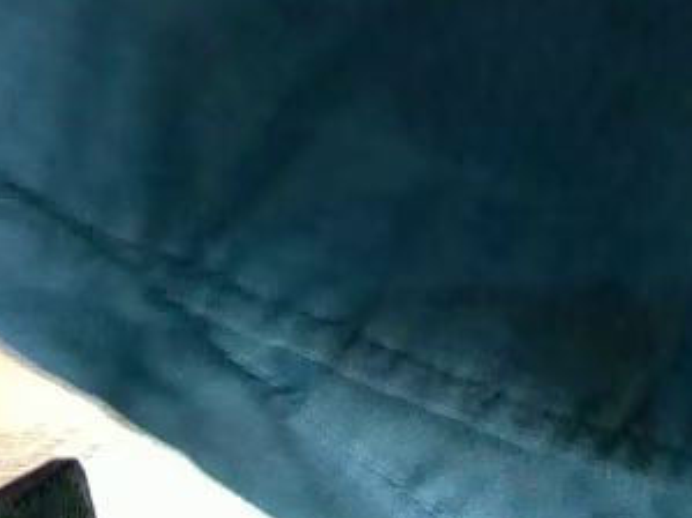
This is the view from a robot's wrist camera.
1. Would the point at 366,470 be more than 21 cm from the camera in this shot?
No
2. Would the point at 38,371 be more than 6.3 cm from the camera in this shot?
Yes
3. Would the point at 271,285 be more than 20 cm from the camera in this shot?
No
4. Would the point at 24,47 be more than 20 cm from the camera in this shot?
No
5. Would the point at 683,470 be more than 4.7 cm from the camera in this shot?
Yes
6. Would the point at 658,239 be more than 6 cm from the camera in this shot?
Yes
